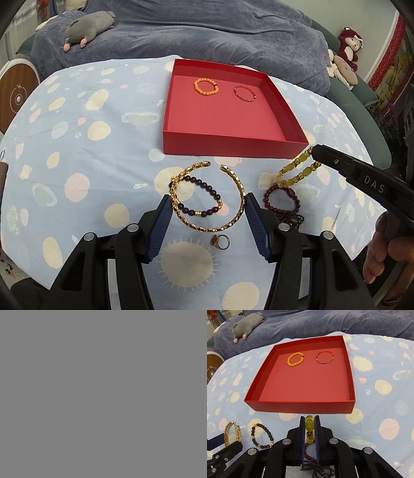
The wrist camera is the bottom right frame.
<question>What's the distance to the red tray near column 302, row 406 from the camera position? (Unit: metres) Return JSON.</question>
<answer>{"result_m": 0.208}</answer>
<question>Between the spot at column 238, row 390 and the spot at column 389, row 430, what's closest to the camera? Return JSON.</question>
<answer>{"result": "spot at column 389, row 430"}</answer>
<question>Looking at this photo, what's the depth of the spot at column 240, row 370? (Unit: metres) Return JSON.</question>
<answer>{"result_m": 0.416}</answer>
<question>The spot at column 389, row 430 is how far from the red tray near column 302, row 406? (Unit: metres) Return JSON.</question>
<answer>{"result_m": 0.181}</answer>
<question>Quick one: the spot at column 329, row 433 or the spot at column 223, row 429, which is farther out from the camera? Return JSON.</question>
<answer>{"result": "spot at column 223, row 429"}</answer>
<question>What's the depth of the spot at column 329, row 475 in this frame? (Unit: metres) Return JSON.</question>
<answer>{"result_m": 0.155}</answer>
